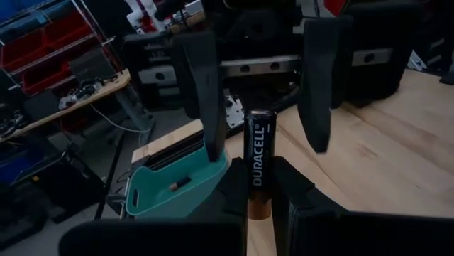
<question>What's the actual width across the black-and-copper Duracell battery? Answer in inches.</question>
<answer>0.4</answer>
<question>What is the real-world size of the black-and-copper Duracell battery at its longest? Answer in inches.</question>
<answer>1.8</answer>
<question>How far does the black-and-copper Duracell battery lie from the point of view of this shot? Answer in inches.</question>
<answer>3.6</answer>
